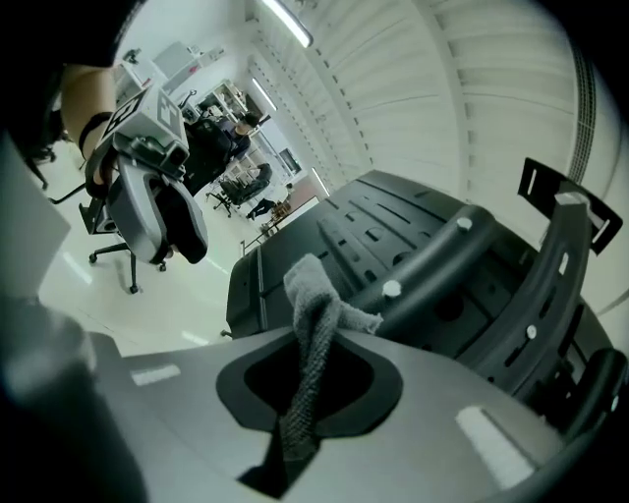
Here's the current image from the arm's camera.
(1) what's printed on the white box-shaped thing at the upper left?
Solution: it has black and white square markers on it, like fiducial tags.
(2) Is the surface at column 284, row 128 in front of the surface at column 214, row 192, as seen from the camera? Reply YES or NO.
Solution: NO
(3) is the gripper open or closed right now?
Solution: closed, pinching the fabric
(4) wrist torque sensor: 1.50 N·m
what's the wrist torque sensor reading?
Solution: 1.50 N·m
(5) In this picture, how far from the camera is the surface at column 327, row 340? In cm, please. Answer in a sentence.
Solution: Measured from the camera, the surface at column 327, row 340 is 7.9cm away.
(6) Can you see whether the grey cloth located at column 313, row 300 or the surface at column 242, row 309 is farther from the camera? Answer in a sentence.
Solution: Between the grey cloth located at column 313, row 300 and the surface at column 242, row 309, the greater distance from the camera belongs to the surface at column 242, row 309.
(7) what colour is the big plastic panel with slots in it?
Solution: the big slotted panel is black.
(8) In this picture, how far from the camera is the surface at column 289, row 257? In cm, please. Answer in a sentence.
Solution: The distance from the camera to the surface at column 289, row 257 is 42.9cm.
